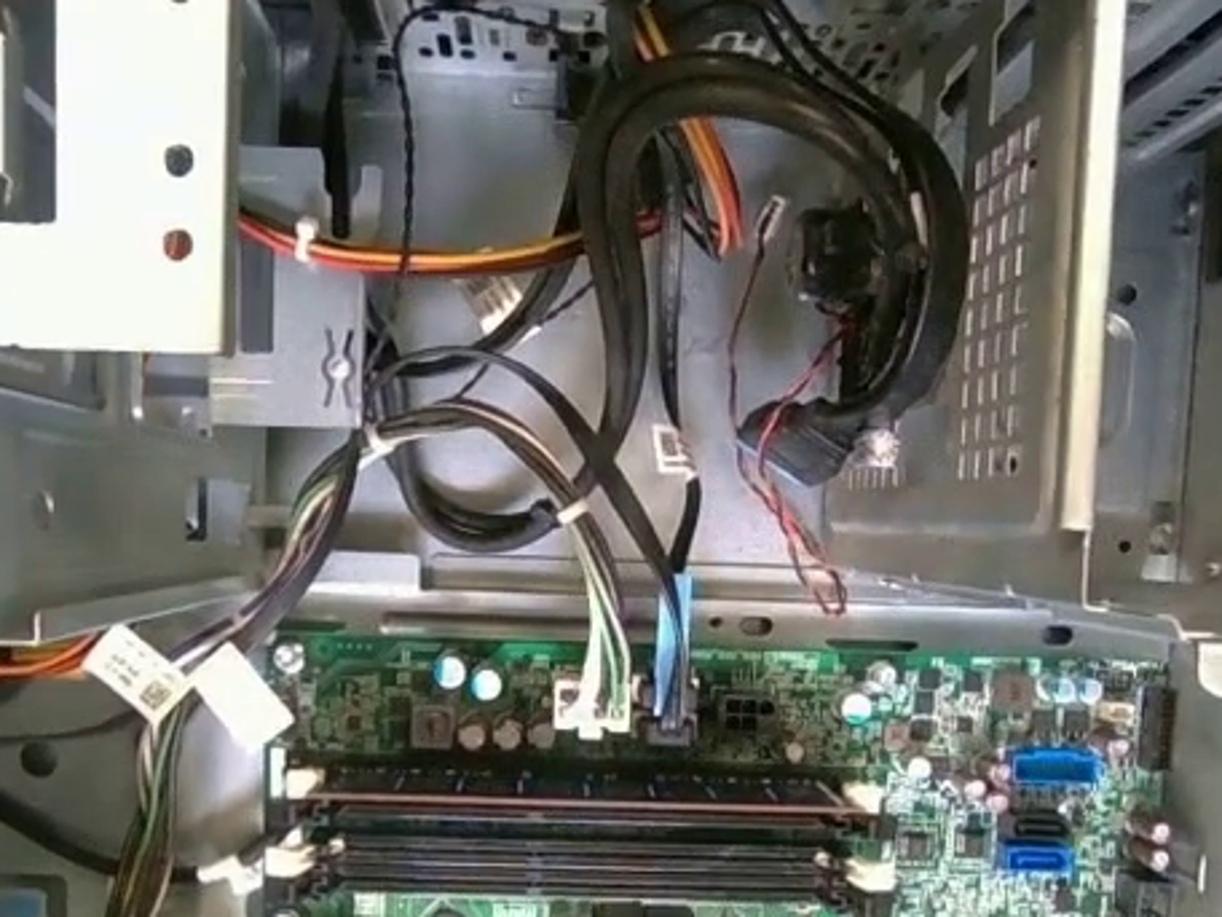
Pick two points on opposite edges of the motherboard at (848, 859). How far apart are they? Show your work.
Physical size: about 22.5 cm
Edge pixels: (337, 834), (1178, 876)
Size in the image = sqrt((1178 - 337)^2 + (876 - 834)^2) = 842 px
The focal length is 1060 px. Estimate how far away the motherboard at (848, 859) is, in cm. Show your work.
Distance = focal length * physical size / size in the image = 1060 * 22.5 / 842 = 28.3 cm
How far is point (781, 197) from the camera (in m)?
0.284
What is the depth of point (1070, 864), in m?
0.284
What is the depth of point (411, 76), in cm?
27.9
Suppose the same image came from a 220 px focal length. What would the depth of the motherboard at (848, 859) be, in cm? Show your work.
Distance = focal length * physical size / size in the image = 220 * 22.5 / 842 = 5.9 cm
